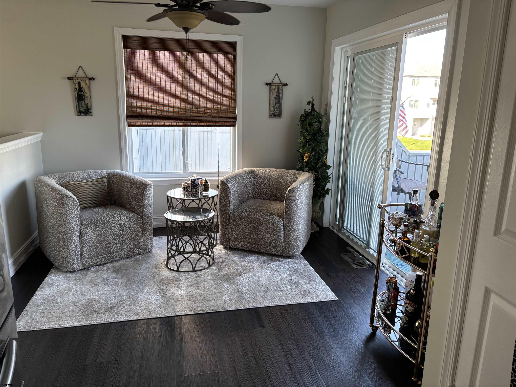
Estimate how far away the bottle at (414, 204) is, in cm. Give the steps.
Edge pixels: (414, 189), (412, 217)
Physical size ≈ 17.3 cm
Size in pixels = √((414 - 412)² + (217 - 189)²) = 28 px
Focal length ≈ 390 px
Depth = focal length × physical size / size in pixels = 390 × 17.3 / 28 = 241.0 cm
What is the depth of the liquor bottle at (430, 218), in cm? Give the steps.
Edge pixels: (432, 190), (431, 241)
Physical size ≈ 30.6 cm
Size in pixels = √((432 - 431)² + (241 - 190)²) = 51 px
Depth = focal length × physical size / size in pixels = 390 × 30.6 / 51 = 234.0 cm
